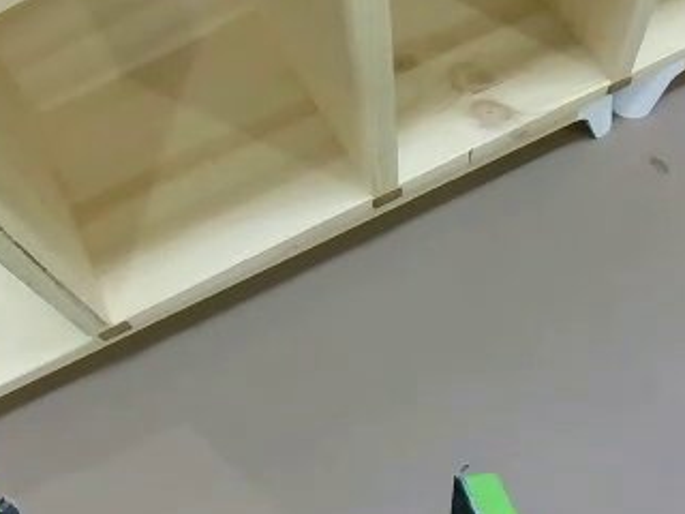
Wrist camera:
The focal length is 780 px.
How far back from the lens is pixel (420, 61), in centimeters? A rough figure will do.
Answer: approx. 52 cm
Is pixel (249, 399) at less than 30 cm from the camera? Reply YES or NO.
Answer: NO
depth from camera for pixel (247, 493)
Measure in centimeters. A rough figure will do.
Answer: approx. 49 cm
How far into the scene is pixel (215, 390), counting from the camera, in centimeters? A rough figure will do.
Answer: approx. 51 cm
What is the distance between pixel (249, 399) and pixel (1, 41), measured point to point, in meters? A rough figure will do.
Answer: approx. 0.29 m
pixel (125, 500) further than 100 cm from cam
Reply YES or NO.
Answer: NO
